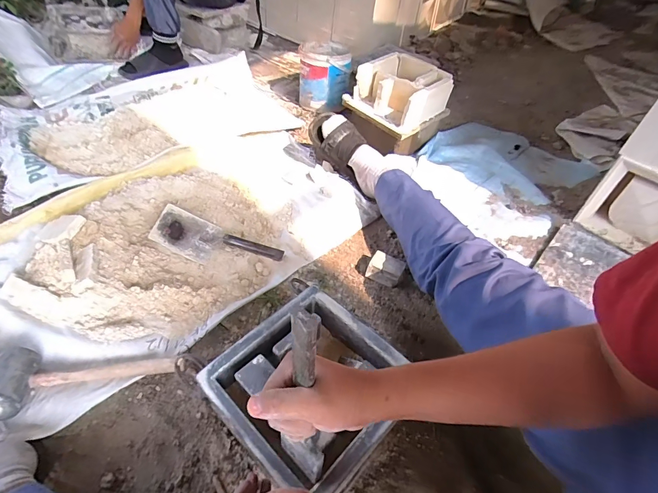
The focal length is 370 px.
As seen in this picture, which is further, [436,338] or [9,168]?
[9,168]

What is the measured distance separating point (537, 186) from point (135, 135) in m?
1.171

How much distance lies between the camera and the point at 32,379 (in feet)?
1.905

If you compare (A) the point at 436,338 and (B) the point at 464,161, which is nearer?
(A) the point at 436,338

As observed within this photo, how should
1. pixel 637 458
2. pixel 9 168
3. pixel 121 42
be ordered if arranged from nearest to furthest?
1. pixel 637 458
2. pixel 9 168
3. pixel 121 42

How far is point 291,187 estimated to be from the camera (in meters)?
0.983

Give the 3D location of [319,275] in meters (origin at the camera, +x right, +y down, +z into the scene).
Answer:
(-0.022, 0.064, 0.820)

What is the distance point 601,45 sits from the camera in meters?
2.131

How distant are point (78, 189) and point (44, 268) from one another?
0.816 feet

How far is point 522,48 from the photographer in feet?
6.754

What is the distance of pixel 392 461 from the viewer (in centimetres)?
58.3

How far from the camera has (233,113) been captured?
1237 mm

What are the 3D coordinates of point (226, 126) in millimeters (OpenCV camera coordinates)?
(-327, -385, 1182)

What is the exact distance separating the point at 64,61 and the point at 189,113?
507 millimetres

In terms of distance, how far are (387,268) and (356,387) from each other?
1.587 feet

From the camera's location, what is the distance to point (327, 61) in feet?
3.791

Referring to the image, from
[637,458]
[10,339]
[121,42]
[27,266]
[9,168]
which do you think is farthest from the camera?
[121,42]

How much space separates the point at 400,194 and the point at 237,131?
0.612m

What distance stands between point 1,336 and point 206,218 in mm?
432

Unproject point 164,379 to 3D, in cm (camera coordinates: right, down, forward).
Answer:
(-28.5, 23.1, 63.6)

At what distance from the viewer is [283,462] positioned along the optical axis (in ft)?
1.543

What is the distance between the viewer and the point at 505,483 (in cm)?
57.0

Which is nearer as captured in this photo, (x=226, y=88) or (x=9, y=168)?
(x=9, y=168)
